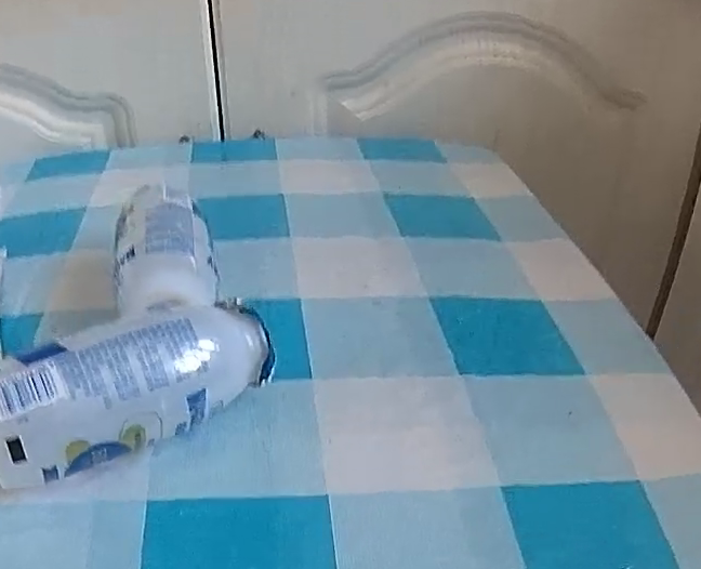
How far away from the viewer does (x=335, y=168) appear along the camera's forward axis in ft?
1.394

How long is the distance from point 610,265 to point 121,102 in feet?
1.442

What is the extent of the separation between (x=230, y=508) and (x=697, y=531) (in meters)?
0.160

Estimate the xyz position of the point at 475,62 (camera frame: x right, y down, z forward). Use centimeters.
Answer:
(9.7, -17.0, 47.9)

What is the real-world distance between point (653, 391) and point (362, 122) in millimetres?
305

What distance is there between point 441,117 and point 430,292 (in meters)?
0.237

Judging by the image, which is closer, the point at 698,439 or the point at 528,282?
the point at 698,439

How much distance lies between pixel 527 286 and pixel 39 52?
35.1 centimetres

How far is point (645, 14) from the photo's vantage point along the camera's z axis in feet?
1.547

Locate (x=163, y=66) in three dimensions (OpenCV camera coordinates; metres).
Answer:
(-0.122, -0.159, 0.441)

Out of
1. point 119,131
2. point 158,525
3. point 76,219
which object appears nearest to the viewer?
point 158,525

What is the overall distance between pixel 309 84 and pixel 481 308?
24.6cm

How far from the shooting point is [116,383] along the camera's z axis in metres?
0.184

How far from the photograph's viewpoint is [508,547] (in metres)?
0.187

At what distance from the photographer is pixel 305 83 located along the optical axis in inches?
18.44

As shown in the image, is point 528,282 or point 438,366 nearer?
point 438,366

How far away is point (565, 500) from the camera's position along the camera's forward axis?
0.672 feet

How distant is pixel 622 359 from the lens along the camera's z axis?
276 mm

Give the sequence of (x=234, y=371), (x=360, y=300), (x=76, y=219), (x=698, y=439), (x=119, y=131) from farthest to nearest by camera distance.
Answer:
(x=119, y=131) > (x=76, y=219) > (x=360, y=300) > (x=698, y=439) > (x=234, y=371)

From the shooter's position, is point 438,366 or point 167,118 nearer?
point 438,366

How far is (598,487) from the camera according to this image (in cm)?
21.1

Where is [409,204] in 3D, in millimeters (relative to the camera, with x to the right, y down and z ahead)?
(34, -47, 384)

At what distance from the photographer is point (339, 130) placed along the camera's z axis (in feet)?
1.611
